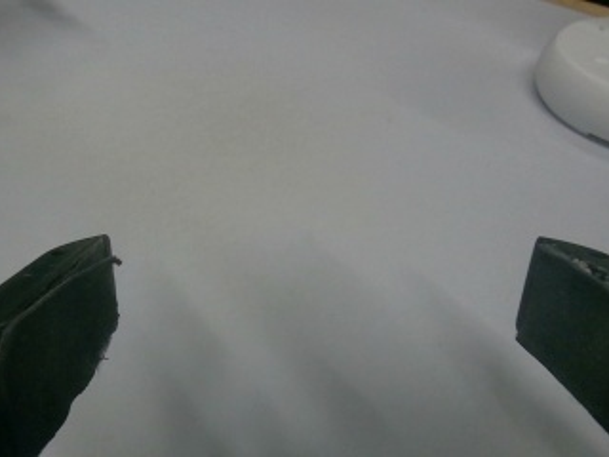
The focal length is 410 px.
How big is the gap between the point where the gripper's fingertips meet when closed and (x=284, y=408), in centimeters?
5.3

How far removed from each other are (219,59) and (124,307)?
19.4 centimetres

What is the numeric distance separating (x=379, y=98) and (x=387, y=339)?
0.525 ft

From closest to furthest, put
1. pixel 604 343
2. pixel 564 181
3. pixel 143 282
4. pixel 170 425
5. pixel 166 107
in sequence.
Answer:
1. pixel 604 343
2. pixel 170 425
3. pixel 143 282
4. pixel 564 181
5. pixel 166 107

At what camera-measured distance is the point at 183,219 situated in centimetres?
18.1

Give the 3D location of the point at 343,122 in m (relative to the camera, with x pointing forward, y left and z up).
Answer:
(0.237, -0.022, 0.060)

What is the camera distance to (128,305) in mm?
151

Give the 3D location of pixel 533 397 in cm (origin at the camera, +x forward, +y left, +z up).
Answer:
(14.0, -7.5, -5.5)

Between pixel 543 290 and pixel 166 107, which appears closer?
pixel 543 290

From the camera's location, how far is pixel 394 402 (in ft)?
0.444

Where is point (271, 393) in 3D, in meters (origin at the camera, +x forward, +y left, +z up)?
(0.134, 0.011, -0.054)

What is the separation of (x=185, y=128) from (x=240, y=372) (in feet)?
0.469

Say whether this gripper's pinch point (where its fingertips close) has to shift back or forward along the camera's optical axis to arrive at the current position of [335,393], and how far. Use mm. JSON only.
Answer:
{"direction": "forward", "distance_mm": 23}

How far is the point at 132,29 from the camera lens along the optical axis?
30.3cm

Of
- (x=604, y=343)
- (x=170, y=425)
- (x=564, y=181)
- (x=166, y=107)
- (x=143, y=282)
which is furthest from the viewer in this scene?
(x=166, y=107)

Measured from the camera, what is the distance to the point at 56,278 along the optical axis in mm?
68

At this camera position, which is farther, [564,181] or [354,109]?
[354,109]

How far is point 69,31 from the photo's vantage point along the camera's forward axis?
297mm

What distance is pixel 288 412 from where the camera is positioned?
131mm

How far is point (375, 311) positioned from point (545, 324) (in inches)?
2.98

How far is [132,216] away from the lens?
18.1 cm

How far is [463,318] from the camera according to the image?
0.518 feet

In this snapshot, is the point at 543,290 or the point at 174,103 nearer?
the point at 543,290

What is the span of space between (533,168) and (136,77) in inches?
9.38

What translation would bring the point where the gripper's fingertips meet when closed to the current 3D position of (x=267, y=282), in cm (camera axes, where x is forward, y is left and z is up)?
(5.0, 1.5, -1.3)

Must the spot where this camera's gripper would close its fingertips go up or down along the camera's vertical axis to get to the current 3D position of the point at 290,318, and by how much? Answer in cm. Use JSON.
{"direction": "down", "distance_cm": 2.5}

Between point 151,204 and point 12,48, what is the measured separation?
20.0 centimetres
